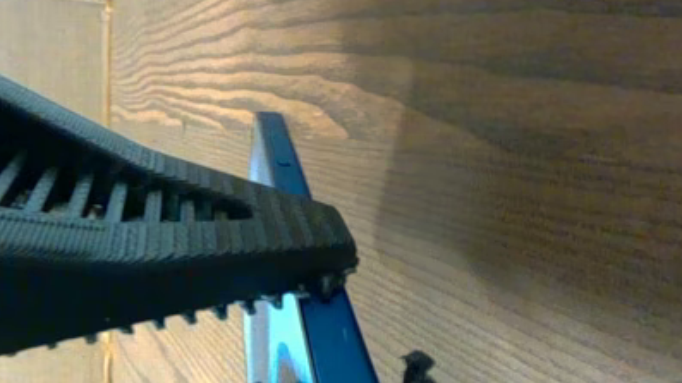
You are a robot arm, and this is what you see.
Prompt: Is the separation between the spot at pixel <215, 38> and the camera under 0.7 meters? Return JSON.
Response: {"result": true}

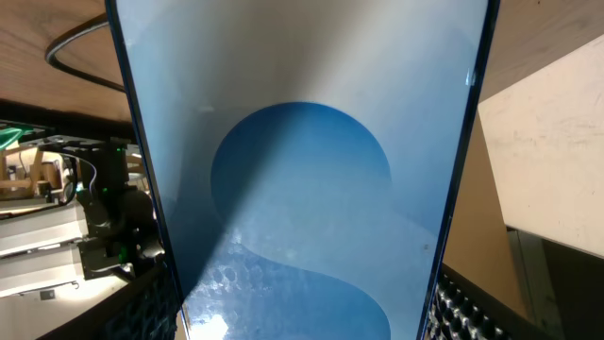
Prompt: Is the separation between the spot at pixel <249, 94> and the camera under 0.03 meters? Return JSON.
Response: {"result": false}

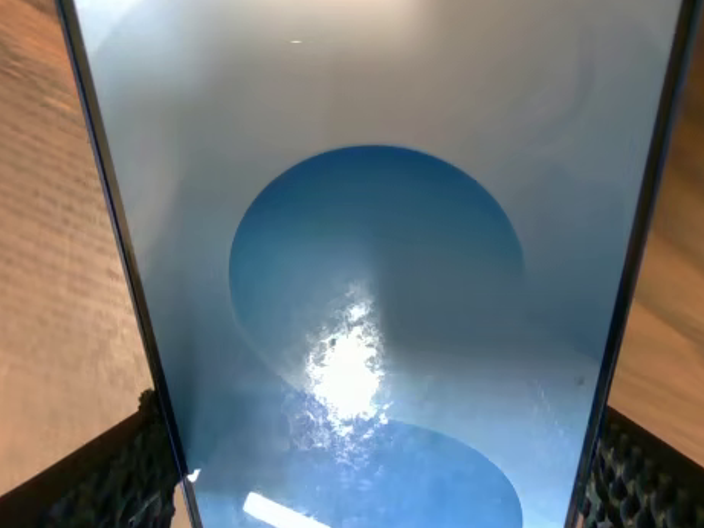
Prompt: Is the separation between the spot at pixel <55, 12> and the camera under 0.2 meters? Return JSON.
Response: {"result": true}

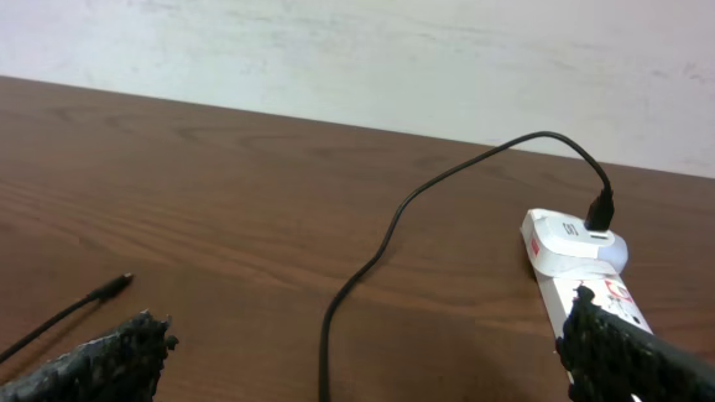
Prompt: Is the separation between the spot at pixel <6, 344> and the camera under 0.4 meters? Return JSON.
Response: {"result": true}

